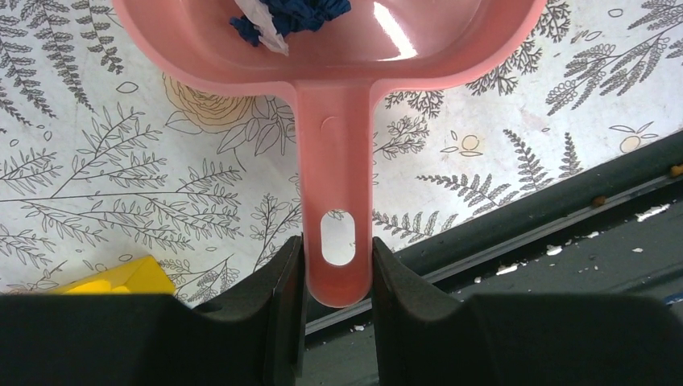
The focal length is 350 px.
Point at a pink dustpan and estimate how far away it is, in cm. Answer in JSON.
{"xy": [404, 44], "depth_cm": 13.4}
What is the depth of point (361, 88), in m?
0.114
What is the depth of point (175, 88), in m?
0.147
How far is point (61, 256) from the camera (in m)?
0.182
